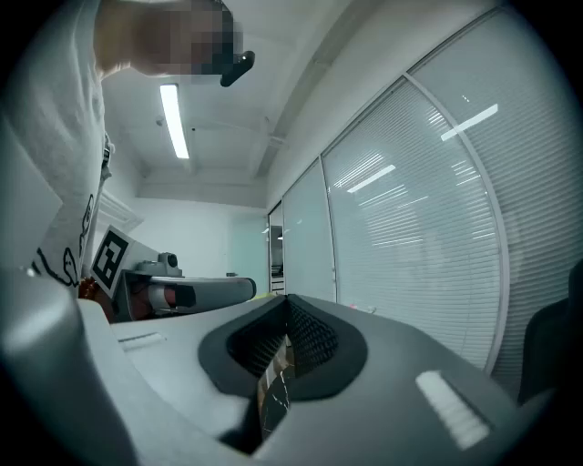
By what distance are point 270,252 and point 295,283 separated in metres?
1.413

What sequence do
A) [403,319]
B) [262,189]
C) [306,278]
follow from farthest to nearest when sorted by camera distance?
1. [262,189]
2. [306,278]
3. [403,319]

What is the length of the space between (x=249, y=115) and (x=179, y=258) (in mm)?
2988

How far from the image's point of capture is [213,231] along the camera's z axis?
2738 mm

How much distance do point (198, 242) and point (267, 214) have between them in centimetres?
166.5

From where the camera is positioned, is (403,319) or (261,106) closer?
(403,319)

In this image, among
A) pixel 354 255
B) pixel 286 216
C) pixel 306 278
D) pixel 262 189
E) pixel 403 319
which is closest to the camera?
pixel 403 319

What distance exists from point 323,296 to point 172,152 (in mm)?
3745

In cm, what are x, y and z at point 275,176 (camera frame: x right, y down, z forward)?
(-30.9, -112.1, 279.2)

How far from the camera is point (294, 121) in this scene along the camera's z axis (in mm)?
2038

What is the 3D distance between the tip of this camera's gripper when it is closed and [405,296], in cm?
90.2

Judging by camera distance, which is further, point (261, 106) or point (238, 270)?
point (238, 270)

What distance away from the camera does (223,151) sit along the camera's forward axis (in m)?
2.541

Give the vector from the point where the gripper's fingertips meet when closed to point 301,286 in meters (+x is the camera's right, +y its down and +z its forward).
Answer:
(0.144, 0.669, 1.549)

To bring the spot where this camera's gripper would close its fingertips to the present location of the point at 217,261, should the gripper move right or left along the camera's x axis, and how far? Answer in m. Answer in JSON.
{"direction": "left", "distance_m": 1.514}

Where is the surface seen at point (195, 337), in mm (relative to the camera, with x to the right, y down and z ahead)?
(-57, 65, 60)

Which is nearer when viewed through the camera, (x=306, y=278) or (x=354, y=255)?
(x=354, y=255)

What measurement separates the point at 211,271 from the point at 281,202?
1998 millimetres

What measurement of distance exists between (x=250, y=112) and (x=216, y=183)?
5.987 ft

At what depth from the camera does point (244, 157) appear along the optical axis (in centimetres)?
283.8

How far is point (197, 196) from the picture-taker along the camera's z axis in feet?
9.006

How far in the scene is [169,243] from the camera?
232.9 cm

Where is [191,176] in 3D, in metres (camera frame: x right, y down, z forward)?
(-2.353, -1.269, 2.765)

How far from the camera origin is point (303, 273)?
1.627 meters

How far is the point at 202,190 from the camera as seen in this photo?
281.7 centimetres

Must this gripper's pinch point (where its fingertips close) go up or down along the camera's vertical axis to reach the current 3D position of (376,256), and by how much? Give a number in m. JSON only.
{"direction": "down", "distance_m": 0.130}

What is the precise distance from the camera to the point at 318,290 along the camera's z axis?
4.394ft
